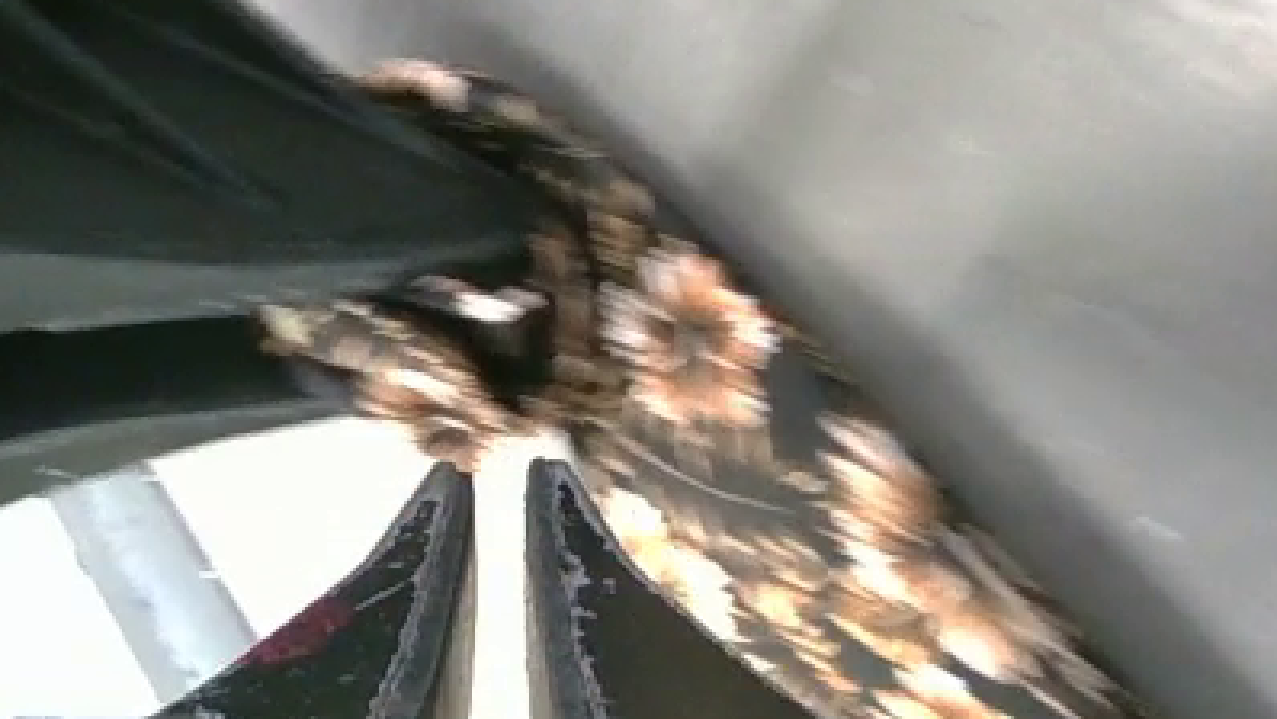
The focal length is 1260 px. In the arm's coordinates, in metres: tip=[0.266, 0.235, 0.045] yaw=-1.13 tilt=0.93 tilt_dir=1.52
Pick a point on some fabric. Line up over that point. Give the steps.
Fabric: at (749, 479)
Going straight down, the gripper lands at: (667, 404)
Offset right in the picture ~ 0.014 m
Offset up in the picture ~ -0.005 m
Picture right, in the arm's axes = (cos(yaw), sin(yaw)) = (cos(-1.13), sin(-1.13)) = (0.427, -0.904)
Picture up, in the arm's axes = (-sin(yaw), cos(yaw)) = (0.904, 0.427)
Move = offset right * picture right + offset up * picture up = 0.014 * (0.427, -0.904) + (-0.005) * (0.904, 0.427) = (0.001, -0.015) m
Goal = tip + move = (0.266, 0.235) + (0.001, -0.015) = (0.267, 0.220) m
Length of the move = sqrt(0.001**2 + (-0.015)**2) = 0.015 m
Lined up already (within 0.02 m)? 0.015 < 0.02, so yes
